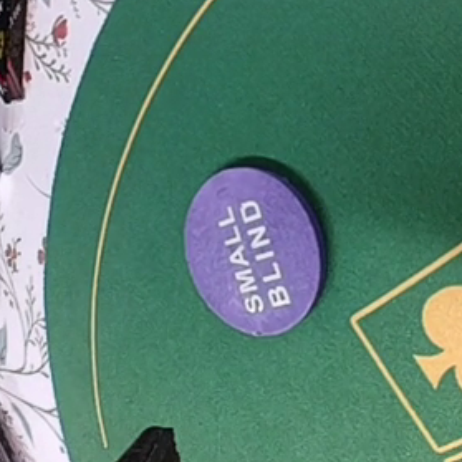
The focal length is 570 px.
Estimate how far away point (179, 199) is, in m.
0.168
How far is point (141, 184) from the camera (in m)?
0.177
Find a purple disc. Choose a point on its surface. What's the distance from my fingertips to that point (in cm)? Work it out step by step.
Where the fingertips would meet: pixel (323, 452), depth ~ 9.3 cm
Purple disc: pixel (252, 232), depth ~ 14.9 cm
Ahead = object depth - fingertip depth = 14.9 - 9.3 = 5.6 cm
Right of the fingertips ~ -1.8 cm
Down from the fingertips ~ -3.4 cm
Distance = sqrt(ahead**2 + right**2 + down**2) = sqrt(5.6**2 + (-1.8)**2 + (-3.4)**2) = 6.8 cm
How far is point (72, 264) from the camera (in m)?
0.204
